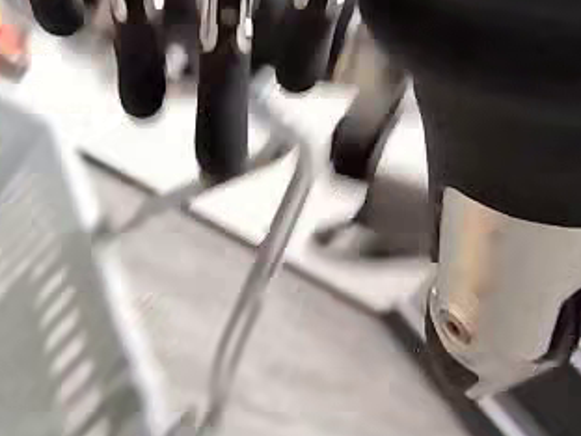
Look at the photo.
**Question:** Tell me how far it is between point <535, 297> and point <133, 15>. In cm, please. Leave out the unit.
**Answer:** 12.9

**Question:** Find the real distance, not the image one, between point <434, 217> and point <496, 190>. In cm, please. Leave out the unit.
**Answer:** 2.6

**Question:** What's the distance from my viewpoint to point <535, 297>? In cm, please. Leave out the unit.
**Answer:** 14.6

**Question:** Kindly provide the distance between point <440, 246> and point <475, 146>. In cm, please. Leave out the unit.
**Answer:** 4.5

